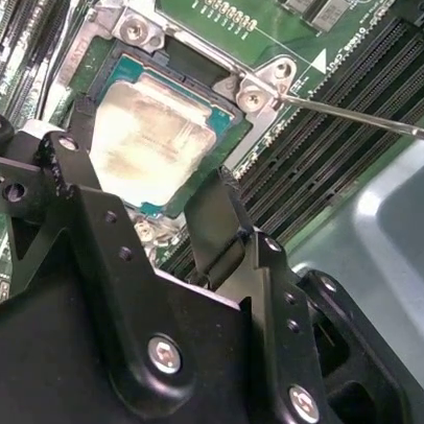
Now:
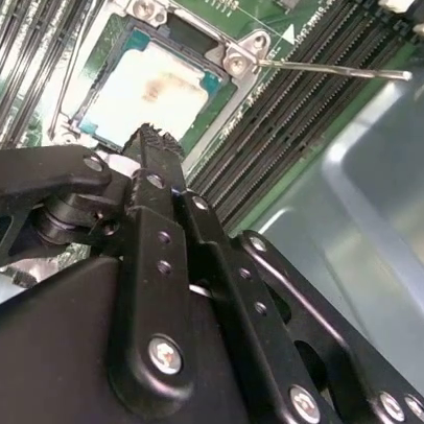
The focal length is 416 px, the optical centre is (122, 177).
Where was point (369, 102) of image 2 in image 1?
[413, 144]
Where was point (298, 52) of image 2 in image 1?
[330, 84]
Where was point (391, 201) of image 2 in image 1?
out of view
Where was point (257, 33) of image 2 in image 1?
[279, 60]
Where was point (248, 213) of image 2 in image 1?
hidden
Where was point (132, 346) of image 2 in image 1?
on the gripper
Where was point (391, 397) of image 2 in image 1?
out of view
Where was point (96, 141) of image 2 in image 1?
hidden
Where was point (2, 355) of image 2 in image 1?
on the gripper
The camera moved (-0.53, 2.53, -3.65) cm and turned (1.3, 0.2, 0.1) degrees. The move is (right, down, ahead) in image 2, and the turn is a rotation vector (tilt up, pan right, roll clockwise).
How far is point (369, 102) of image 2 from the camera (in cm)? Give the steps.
Match in image 1: (413, 144)
Lens distortion: too large to triangulate
Depth: about 19.3 cm
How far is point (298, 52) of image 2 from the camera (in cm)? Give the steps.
Match in image 1: (330, 84)
Lens distortion: small
Without the rotation = (330, 84) rotated by (-1.3, -0.2, -0.1) degrees = (327, 94)
Parallax in y = 94 - 52 = 42 px
Pixels from centre = 94 - 177 = -83 px
Depth = (focal length * move down - pixels from centre * move ahead) / parallax = (416 * 2.53 - (-83) * (-3.65)) / 42 = (1052.48 - 302.95) / 42 = 749.53 / 42 = 17.8 cm
